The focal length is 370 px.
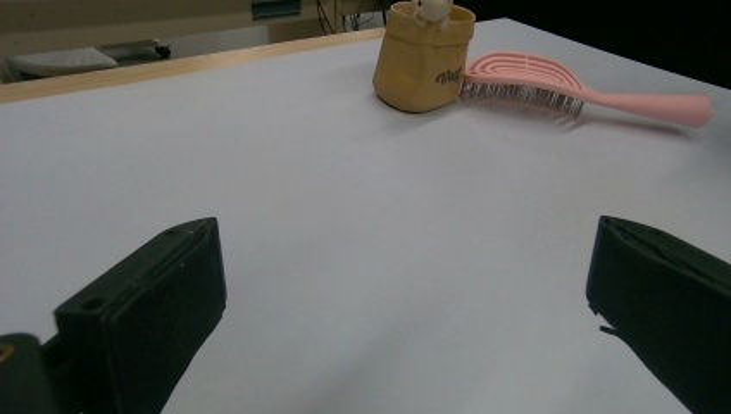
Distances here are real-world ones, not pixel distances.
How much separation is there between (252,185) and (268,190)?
0.45 inches

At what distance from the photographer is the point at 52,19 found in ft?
3.461

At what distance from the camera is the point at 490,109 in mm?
360

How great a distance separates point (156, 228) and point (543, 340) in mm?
206

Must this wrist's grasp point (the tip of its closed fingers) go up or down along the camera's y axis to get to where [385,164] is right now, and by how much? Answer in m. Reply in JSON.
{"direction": "up", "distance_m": 0.037}

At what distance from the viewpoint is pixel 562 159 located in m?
0.300

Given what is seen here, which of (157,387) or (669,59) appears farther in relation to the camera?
(669,59)

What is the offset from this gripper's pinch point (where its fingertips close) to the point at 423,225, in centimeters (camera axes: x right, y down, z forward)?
(2.5, 0.5, 11.2)

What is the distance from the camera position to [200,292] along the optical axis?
0.079m

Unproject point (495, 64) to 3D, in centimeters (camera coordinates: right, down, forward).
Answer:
(12.7, -13.7, 35.9)

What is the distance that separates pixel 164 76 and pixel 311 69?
142 mm

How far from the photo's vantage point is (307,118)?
31.4 cm

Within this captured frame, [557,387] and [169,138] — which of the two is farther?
[169,138]

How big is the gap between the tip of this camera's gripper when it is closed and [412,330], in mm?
76

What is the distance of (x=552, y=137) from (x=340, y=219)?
220mm

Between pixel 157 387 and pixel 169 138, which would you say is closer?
pixel 157 387

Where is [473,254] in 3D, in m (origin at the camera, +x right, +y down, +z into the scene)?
(0.061, 0.027, 0.210)

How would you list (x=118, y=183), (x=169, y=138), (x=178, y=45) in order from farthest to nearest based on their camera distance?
(x=178, y=45) > (x=169, y=138) > (x=118, y=183)

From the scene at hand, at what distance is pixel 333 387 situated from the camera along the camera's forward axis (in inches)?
5.79

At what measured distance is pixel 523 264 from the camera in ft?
0.679

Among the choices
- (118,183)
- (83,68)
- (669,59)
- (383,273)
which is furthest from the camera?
(83,68)

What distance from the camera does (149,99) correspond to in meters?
0.315

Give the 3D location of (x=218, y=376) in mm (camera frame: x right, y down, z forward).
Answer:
(-57, 67, 146)

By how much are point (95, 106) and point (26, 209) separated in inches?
5.04

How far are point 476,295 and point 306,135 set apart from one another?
0.177 metres

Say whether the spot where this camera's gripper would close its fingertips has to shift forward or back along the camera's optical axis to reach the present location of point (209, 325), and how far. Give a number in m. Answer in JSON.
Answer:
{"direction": "back", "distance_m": 0.030}

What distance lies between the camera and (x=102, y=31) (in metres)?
1.145
